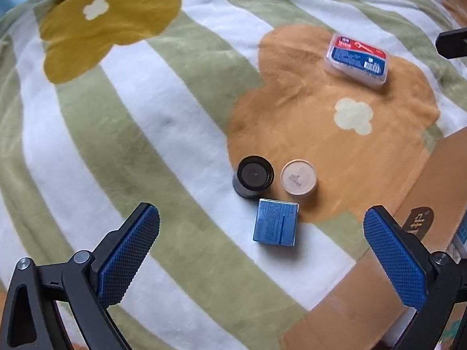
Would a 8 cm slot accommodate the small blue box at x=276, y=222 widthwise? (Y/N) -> Y
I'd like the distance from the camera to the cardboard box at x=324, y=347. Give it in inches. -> Roughly 5.1 in from the viewpoint.
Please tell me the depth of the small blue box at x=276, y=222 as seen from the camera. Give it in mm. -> Roughly 202 mm from the viewpoint.
